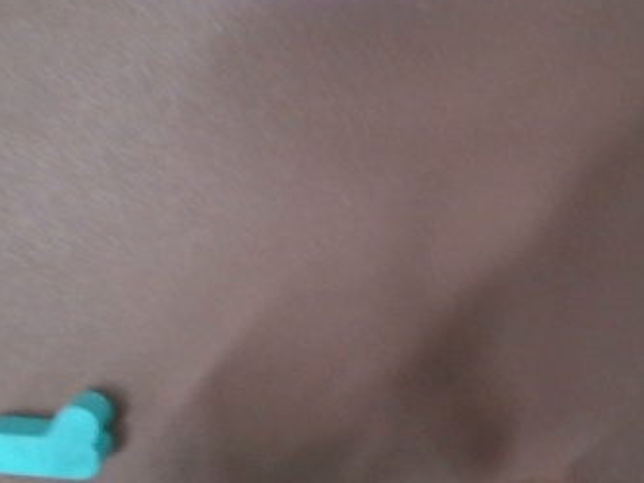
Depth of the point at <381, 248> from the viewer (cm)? 14.5 cm
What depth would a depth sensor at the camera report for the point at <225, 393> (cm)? 15.5 cm
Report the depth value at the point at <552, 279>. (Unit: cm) 14.3 cm
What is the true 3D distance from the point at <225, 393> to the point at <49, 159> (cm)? 5.5 cm
